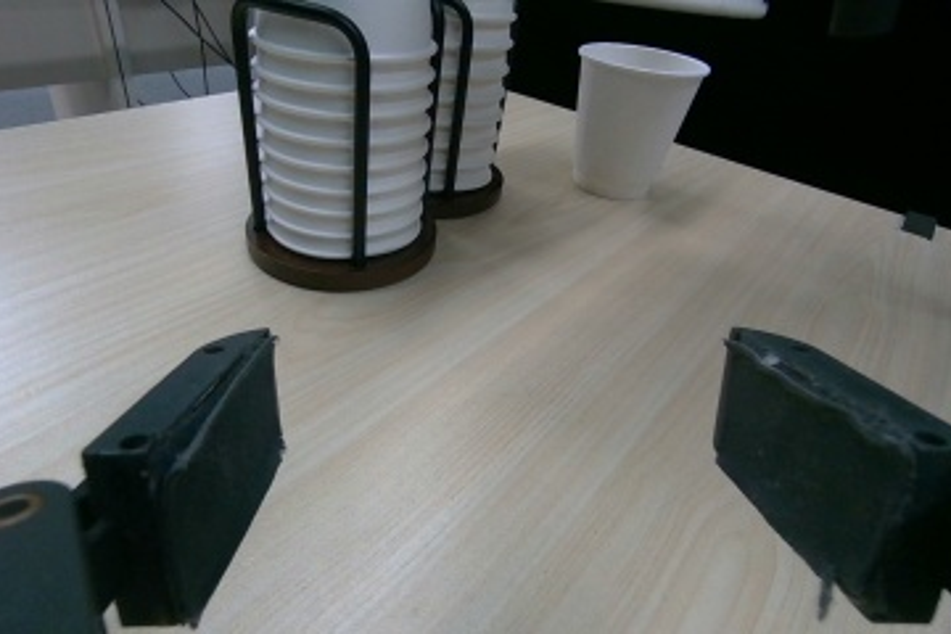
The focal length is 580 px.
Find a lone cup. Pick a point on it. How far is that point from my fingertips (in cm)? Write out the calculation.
Where the fingertips would meet: at (503, 355), depth: about 11.4 cm
Lone cup: at (635, 120), depth: about 38.3 cm
Ahead = object depth - fingertip depth = 38.3 - 11.4 = 26.9 cm
Right of the fingertips: about 11.1 cm
Down from the fingertips: about -14.0 cm
Total distance = sqrt(ahead^2 + right^2 + down^2) = sqrt(26.9^2 + 11.1^2 + (-14.0)^2) = 32.3 cm
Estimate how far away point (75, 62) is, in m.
1.408
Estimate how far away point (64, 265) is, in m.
0.289
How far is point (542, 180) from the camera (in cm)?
44.1
